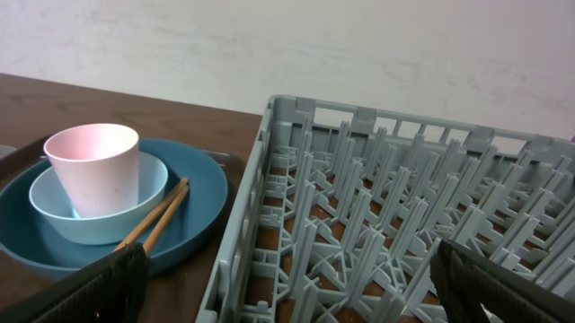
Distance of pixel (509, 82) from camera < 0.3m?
No.
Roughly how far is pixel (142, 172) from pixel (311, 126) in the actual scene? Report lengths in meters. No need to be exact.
0.23m.
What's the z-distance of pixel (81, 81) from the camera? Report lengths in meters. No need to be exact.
0.62m.
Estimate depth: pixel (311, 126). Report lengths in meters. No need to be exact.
0.42m.
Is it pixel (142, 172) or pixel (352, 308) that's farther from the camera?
Pixel (142, 172).
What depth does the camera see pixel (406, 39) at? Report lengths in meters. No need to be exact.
0.53m.
